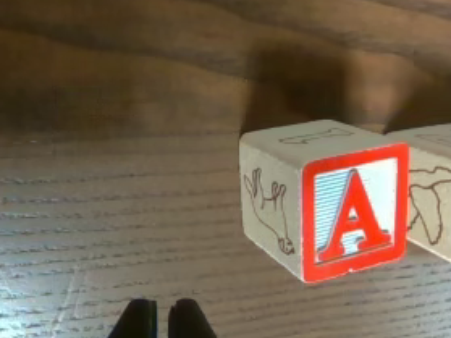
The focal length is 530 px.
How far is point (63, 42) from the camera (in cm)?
12.0
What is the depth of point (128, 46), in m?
0.125
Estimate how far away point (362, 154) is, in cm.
11.7
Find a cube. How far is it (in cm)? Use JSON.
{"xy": [322, 167], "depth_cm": 11.5}
